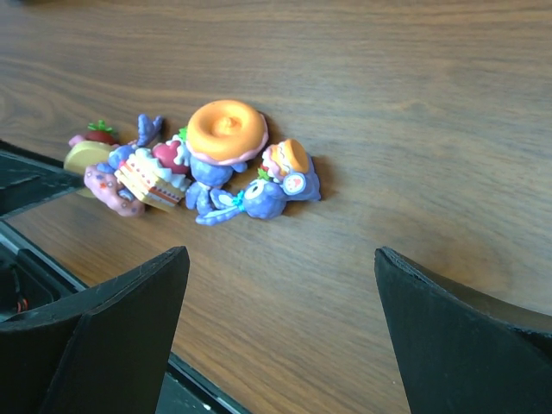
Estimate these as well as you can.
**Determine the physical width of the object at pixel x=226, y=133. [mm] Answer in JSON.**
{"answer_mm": 59}

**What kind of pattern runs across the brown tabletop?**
Dark wood grain streaks

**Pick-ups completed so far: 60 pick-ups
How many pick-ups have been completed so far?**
So far, 60 pick-ups have been completed.

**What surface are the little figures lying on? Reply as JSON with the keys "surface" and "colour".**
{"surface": "wood-look tabletop", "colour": "brown"}

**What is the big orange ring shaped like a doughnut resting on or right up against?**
The orange doughnut shape is on top of a small blue figure.

